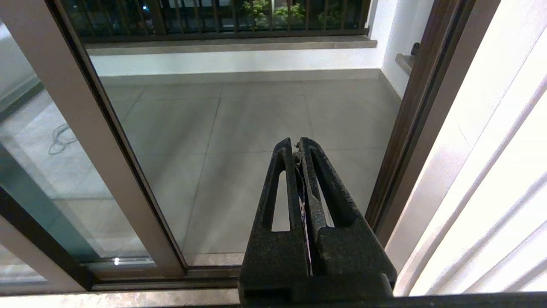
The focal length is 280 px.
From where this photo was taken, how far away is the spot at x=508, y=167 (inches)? 14.7in.
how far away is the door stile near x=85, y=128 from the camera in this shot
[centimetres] 53.8cm.
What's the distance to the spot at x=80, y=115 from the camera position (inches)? 20.4in.
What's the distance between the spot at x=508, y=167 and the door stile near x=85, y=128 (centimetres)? 72.0cm.
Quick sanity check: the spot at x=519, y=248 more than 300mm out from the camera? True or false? True.
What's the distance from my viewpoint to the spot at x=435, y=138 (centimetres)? 48.1cm.
